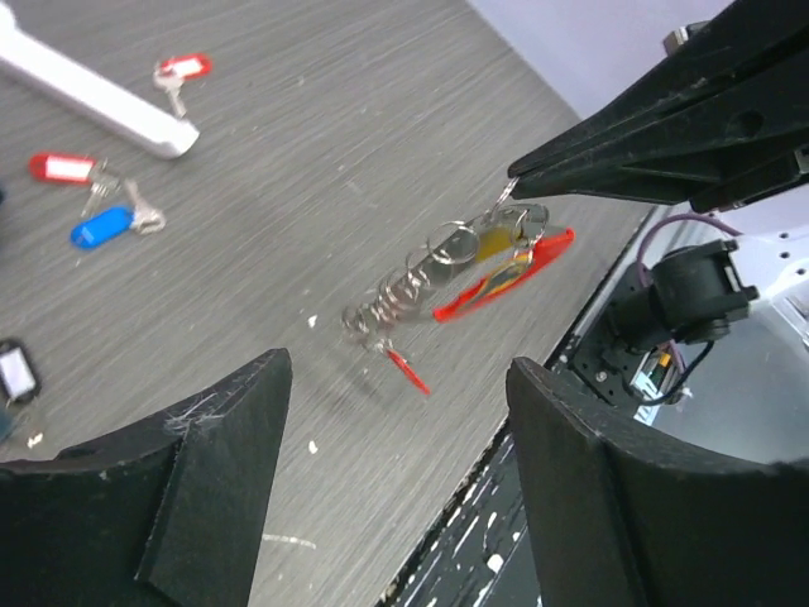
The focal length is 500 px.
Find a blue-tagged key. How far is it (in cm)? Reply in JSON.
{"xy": [114, 221], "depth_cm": 39.0}
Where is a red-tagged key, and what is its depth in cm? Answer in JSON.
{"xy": [52, 167], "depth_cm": 38.4}
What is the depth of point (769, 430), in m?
0.61
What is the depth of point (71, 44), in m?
0.44
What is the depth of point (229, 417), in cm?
10.0
